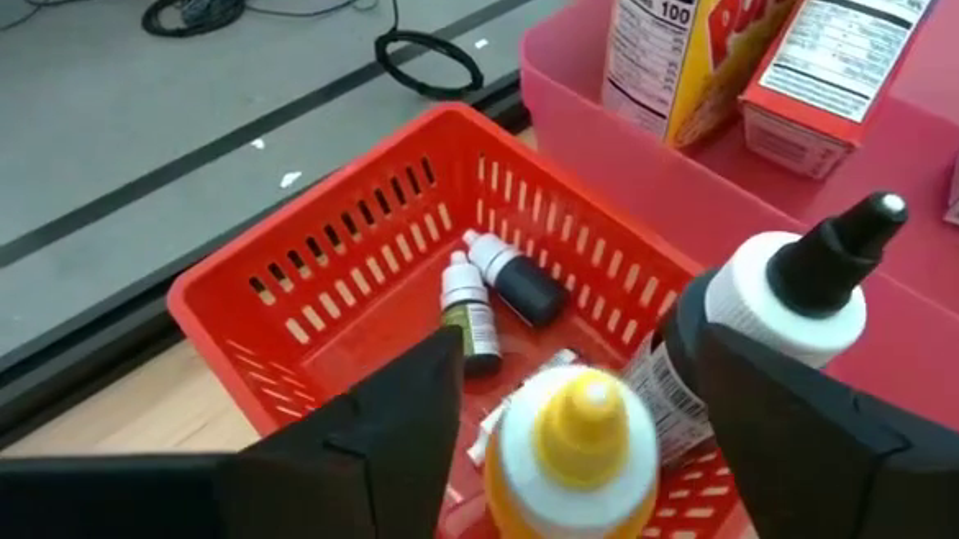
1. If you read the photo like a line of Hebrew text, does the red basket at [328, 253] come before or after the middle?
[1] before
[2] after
[2] after
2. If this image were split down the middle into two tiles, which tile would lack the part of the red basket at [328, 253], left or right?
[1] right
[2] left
[1] right
